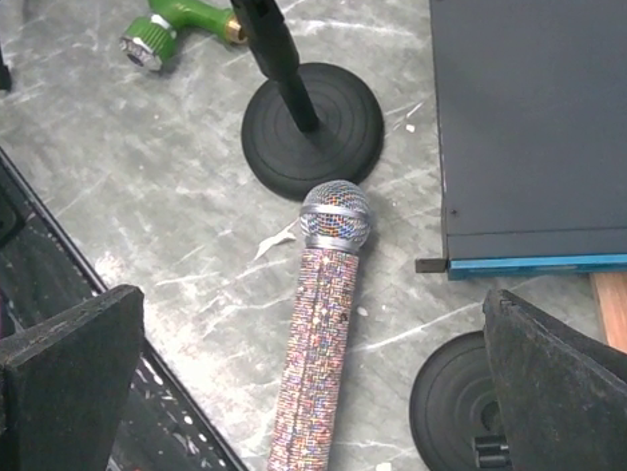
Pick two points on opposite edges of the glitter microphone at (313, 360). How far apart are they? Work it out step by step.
True size ≈ 3.7 cm
Edges: (286, 357), (342, 365)
Apparent size = √((342 - 286)² + (365 - 357)²) = 57 px
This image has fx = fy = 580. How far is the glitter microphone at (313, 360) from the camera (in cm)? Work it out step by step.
Distance = focal length × true size / apparent size = 580 × 3.7 / 57 = 37.6 cm
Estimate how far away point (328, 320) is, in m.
0.380
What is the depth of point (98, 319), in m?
0.122
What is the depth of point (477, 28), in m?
0.389
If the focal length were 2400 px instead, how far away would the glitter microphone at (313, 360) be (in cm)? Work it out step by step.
Distance = focal length × true size / apparent size = 2400 × 3.7 / 57 = 155.8 cm
